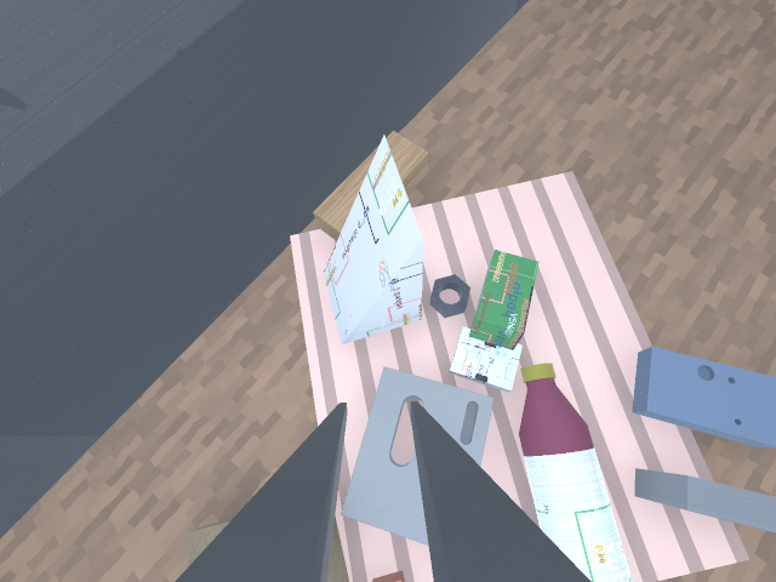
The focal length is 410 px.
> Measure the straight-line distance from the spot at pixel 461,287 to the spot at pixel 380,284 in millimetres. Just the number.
130
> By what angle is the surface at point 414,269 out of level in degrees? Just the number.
90
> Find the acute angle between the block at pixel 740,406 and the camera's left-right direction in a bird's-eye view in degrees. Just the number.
17
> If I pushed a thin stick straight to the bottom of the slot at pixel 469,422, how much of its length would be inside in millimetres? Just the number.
16
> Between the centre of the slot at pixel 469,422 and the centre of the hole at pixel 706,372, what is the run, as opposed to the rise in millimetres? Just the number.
224
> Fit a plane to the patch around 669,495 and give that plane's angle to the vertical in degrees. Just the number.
0
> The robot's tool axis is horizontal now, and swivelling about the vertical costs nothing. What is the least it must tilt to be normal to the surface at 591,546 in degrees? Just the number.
86
